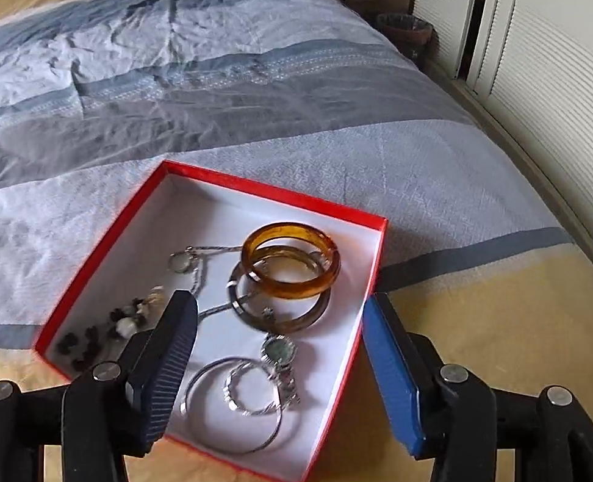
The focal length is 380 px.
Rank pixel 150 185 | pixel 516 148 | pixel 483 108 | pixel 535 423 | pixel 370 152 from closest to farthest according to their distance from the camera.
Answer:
pixel 535 423, pixel 150 185, pixel 370 152, pixel 516 148, pixel 483 108

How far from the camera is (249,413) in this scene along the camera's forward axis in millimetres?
234

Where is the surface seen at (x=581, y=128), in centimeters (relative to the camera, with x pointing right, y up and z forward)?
(78.5, 28.0, 77.6)

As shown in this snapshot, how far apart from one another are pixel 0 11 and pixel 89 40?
2.534 feet

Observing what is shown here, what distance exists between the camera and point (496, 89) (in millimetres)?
1094

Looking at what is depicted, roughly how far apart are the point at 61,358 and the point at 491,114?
1382 millimetres

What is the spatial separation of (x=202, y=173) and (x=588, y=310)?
38.2 cm

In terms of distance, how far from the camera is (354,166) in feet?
1.219

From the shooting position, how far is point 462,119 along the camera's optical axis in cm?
45.0

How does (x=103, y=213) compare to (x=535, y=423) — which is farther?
(x=103, y=213)

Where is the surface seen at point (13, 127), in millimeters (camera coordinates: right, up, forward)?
(-432, 163, 435)

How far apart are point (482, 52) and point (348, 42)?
33.52 inches

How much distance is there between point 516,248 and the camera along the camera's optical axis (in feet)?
1.023

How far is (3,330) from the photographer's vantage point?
24.9cm

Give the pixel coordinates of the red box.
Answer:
(373,269)

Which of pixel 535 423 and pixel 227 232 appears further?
pixel 227 232

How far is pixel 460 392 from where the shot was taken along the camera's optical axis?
72 mm

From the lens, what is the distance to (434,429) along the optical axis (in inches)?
2.67
